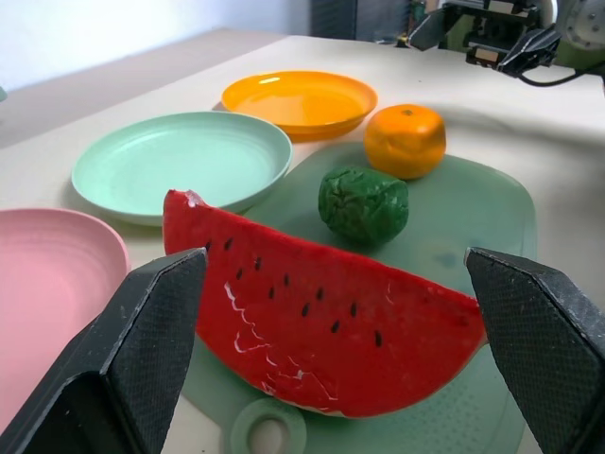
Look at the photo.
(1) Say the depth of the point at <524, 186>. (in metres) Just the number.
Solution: 0.332
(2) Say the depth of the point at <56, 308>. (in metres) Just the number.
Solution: 0.232
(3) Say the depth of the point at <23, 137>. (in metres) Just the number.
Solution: 0.439
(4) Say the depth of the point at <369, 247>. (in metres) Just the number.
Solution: 0.265
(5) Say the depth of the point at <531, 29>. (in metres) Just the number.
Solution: 0.313
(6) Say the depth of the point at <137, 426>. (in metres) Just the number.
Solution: 0.062
